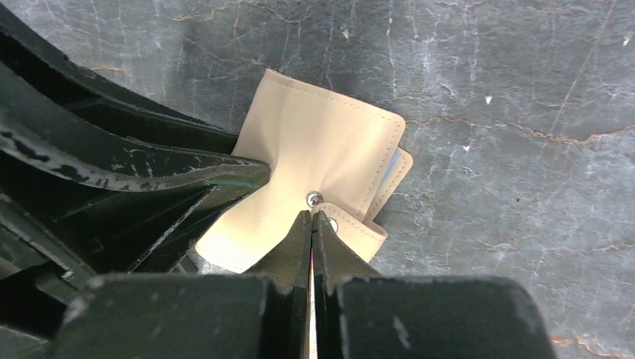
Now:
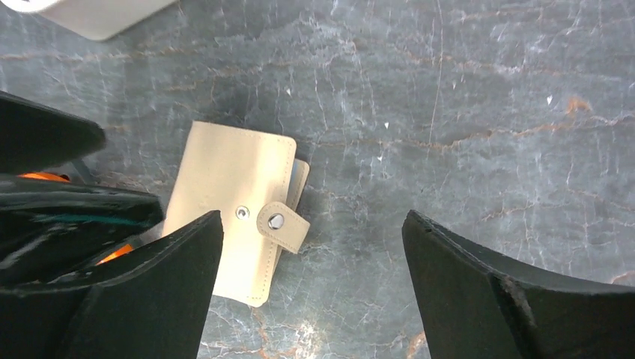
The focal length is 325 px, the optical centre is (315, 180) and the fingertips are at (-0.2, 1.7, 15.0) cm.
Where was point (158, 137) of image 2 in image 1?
[166, 87]
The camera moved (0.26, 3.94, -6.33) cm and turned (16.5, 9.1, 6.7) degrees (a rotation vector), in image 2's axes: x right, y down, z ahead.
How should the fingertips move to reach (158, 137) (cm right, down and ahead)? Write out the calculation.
Match in image 1: (166, 87)
Lens distortion: small
Corrected for the turn = (166, 87) rotated by (-16.5, -9.1, -6.7) degrees = (99, 201)
Parallax in y = 201 - 137 = 64 px
Pixels from centre = 201 - 180 = 21 px
Depth = (focal length × move down - pixels from centre × move ahead) / parallax = (325 × 3.94 - 21 × (-6.33)) / 64 = (1280.5 - (-132.93)) / 64 = 1413.43 / 64 = 22.1 cm
Right of the camera = (x - centre x) × depth / focal length = (158 - 315) × 22.1 / 325 = -10.7 cm
Down from the camera = (y - centre y) × depth / focal length = (137 - 180) × 22.1 / 325 = -2.9 cm
Offset = (right, down, depth) - fingertips = (-10.7, -2.9, 22.1) - (-0.2, 1.7, 15.0) = (-10.5, -4.6, 7.1) cm
Between the fingers? no
